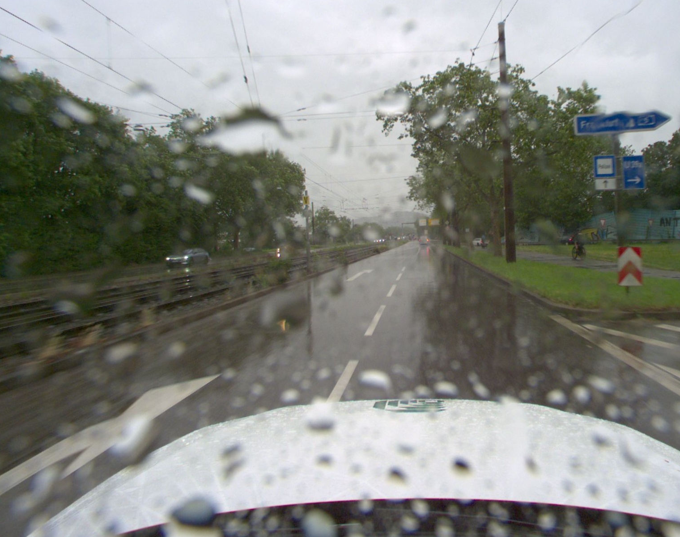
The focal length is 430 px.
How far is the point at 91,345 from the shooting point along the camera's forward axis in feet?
21.7

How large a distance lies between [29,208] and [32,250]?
11.0ft

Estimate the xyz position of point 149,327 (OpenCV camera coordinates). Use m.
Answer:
(-3.00, 0.90, 7.69)

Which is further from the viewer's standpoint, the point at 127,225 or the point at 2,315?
the point at 127,225

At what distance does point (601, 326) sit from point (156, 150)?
56.0 meters

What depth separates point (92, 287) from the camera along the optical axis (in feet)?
56.7

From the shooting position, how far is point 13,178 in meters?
31.0

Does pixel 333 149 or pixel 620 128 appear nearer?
pixel 620 128

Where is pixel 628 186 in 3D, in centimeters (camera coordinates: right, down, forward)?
(780, -216, 1052)

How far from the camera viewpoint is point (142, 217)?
43.3m

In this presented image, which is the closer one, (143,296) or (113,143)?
(143,296)

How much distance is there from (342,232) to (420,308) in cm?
1070

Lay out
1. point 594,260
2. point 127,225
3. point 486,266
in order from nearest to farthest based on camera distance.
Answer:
point 594,260 < point 486,266 < point 127,225

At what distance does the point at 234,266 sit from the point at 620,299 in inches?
923

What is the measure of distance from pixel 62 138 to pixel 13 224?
823cm

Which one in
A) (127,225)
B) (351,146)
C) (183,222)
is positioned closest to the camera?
(351,146)

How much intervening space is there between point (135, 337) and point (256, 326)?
1.81m

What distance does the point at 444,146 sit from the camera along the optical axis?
27478 mm

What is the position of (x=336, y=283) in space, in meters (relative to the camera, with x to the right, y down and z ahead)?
(0.03, 0.59, 19.33)

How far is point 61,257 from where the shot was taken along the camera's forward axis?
35.2 m

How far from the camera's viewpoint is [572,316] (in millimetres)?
8112

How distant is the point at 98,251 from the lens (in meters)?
38.6

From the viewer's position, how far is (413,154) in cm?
3090
